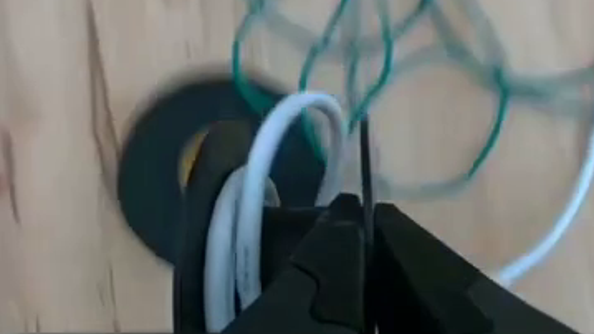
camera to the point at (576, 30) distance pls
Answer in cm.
21.3
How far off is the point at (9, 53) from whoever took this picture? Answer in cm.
21.8
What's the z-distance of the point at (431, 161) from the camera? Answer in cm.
21.2
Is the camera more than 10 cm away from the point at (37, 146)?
Yes
